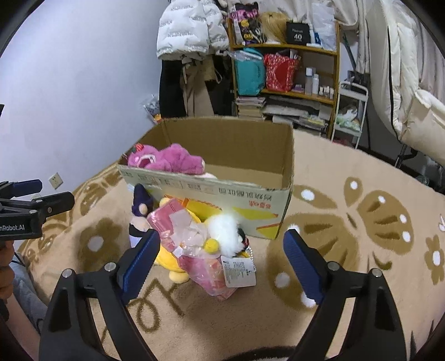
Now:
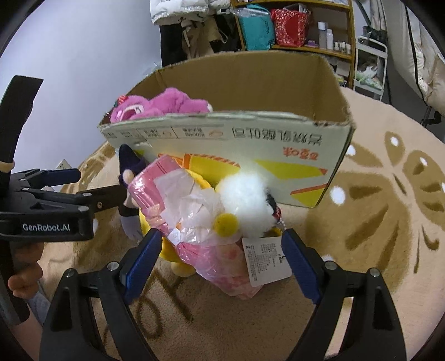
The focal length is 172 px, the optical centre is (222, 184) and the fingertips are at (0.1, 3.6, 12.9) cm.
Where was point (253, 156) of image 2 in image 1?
[231, 204]
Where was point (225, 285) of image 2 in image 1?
[209, 287]
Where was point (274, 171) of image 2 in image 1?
[244, 214]
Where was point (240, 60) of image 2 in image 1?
[229, 124]
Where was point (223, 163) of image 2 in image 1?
[210, 206]
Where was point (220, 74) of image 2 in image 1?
[213, 133]
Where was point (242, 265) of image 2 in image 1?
[220, 273]
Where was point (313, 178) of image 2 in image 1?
[269, 219]
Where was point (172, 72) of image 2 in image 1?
[175, 124]
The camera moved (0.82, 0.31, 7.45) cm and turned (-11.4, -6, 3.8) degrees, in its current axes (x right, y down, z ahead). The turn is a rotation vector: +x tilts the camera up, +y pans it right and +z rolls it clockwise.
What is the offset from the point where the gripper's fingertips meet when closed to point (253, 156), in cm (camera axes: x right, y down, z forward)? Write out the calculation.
Same point in image 1: (231, 204)
Lens distortion: too large to triangulate
Estimated depth ~ 12.2 cm
Right of the camera = (x - centre x) * depth / focal length = (253 - 222) * 12.2 / 172 = 2.2 cm
Down from the camera = (y - centre y) * depth / focal length = (156 - 184) * 12.2 / 172 = -2.0 cm
Offset = (right, down, depth) - fingertips = (2.2, -2.0, 12.2) - (0.1, 3.6, 12.9) = (2.1, -5.6, -0.7) cm
Is that point where the fingertips would close? no
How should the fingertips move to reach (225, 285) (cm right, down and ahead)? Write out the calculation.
Same point in image 1: (209, 287)
Lens distortion: too large to triangulate
Estimated depth ~ 11.7 cm
Right of the camera ~ 0.3 cm
Down from the camera ~ 7.9 cm
Offset = (right, down, depth) - fingertips = (0.3, 7.9, 11.7) - (0.1, 3.6, 12.9) = (0.2, 4.3, -1.2) cm
Is that point where the fingertips would close? no
